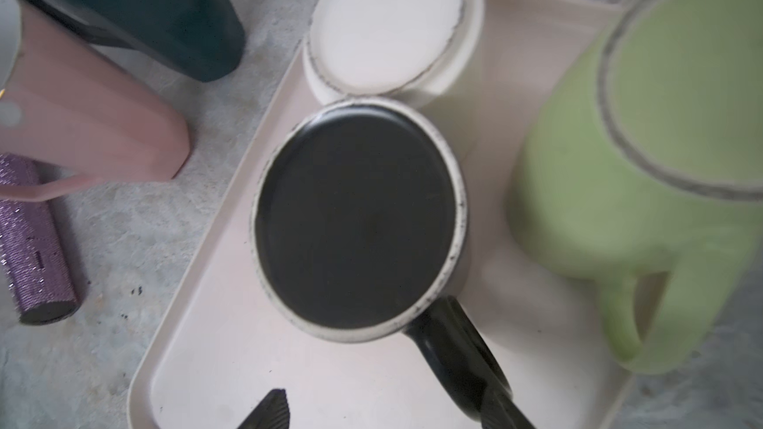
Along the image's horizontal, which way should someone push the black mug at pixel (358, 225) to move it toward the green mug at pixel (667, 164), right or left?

Right

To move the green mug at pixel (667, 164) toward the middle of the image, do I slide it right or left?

Left

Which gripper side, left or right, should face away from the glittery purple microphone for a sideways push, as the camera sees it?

Right

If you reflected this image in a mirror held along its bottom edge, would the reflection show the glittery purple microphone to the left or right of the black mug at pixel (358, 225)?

Left

